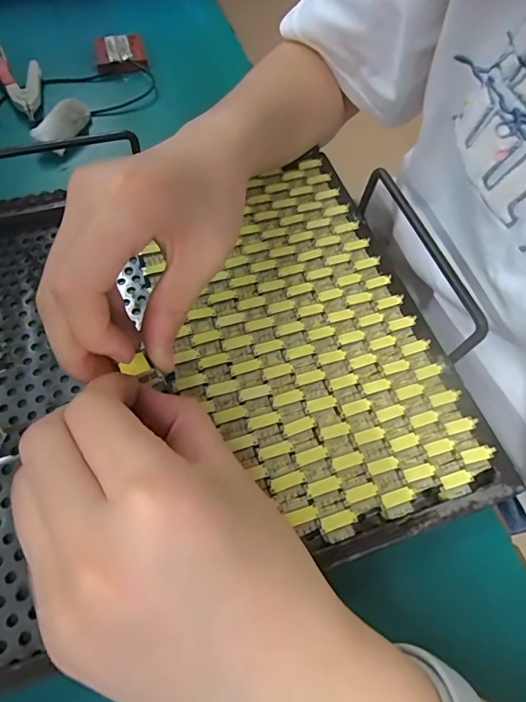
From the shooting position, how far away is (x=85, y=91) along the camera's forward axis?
1.274ft

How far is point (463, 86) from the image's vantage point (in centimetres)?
27.0

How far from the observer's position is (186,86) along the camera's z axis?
2.178 ft

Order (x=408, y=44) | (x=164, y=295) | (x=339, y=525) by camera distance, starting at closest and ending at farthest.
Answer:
1. (x=164, y=295)
2. (x=339, y=525)
3. (x=408, y=44)

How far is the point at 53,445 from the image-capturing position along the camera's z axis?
14.4 cm

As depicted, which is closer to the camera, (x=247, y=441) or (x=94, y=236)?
(x=94, y=236)

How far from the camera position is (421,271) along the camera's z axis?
368 millimetres

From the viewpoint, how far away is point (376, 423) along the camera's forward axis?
0.857ft

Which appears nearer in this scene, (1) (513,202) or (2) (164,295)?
(2) (164,295)

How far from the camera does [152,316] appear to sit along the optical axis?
0.653 feet

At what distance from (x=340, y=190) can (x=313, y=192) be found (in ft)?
0.067

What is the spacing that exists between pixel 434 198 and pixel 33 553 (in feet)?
1.099

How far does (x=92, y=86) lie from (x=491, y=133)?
1.152ft

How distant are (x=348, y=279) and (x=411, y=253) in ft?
0.350

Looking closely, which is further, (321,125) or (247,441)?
(321,125)

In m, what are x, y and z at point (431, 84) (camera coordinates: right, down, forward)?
(0.109, -0.173, 0.279)

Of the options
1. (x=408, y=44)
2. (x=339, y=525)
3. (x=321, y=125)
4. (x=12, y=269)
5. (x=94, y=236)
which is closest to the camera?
(x=94, y=236)

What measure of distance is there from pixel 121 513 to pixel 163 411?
63 millimetres

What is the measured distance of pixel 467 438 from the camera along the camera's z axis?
262 mm

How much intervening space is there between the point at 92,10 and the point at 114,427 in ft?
1.931

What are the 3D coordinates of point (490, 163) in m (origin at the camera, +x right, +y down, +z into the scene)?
(0.129, -0.107, 0.253)

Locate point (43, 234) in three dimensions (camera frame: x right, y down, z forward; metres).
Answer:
(-0.160, -0.085, 0.308)

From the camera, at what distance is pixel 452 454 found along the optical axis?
25.8 cm
